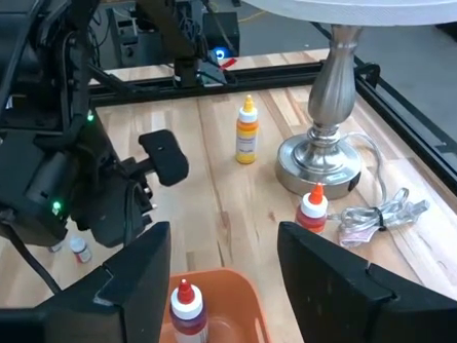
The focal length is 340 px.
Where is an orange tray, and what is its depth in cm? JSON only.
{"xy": [238, 337], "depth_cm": 35.3}
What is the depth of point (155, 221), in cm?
48.7
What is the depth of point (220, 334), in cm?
35.7
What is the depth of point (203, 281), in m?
0.336
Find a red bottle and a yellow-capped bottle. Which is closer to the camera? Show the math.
Red bottle: pixel (311, 210), depth ≈ 36.6 cm
Yellow-capped bottle: pixel (248, 117), depth ≈ 51.0 cm
Depths: 36.6 < 51.0
Closer: red bottle
